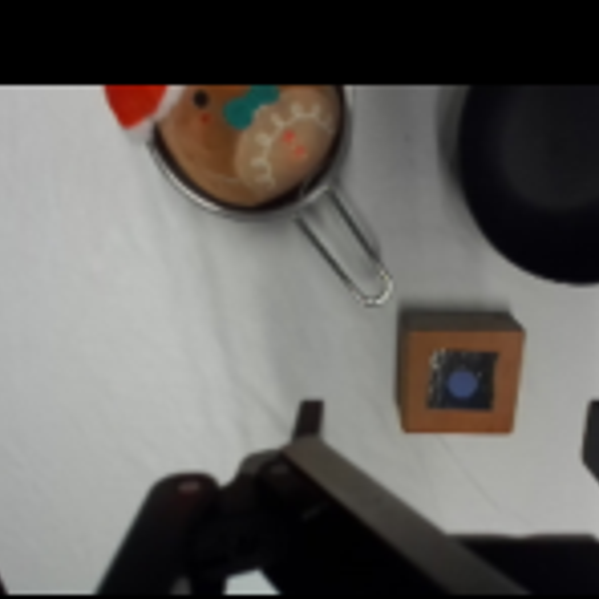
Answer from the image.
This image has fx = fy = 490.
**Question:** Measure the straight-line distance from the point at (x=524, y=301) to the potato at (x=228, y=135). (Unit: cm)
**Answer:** Looks like 24.5 centimeters.

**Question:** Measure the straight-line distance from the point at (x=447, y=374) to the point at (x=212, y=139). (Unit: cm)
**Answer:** Looks like 22.3 centimeters.

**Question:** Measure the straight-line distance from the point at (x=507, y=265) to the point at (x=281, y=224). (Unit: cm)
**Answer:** Looks like 17.5 centimeters.

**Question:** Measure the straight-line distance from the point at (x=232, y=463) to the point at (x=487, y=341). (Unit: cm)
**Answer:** Looks like 24.6 centimeters.

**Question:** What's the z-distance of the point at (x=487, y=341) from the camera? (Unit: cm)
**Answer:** Looks like 34.3 centimeters.

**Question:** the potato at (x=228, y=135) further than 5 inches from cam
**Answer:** Yes.

